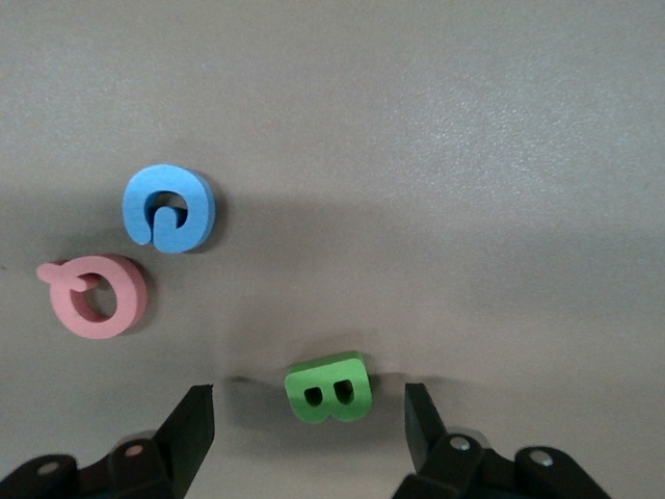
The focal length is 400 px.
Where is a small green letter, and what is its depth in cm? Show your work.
Pixel: (324, 387)
Opposite edges: (290, 400), (368, 381)
Span in pixels = sqrt((368 - 290)^2 + (400 - 381)^2) = 80 px
Physical span ≈ 3.0 cm
Distance = focal length * physical span / span in pixels = 400 * 3.0 / 80 = 15.0 cm
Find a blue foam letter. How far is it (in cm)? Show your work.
Pixel: (174, 229)
Opposite edges: (123, 208), (214, 208)
Span in pixels = 214 - 123 = 91 px
Physical span ≈ 3.2 cm
Distance = focal length * physical span / span in pixels = 400 * 3.2 / 91 = 14.1 cm
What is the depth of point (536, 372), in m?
0.155
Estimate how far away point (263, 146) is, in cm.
14.4
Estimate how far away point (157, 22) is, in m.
0.138
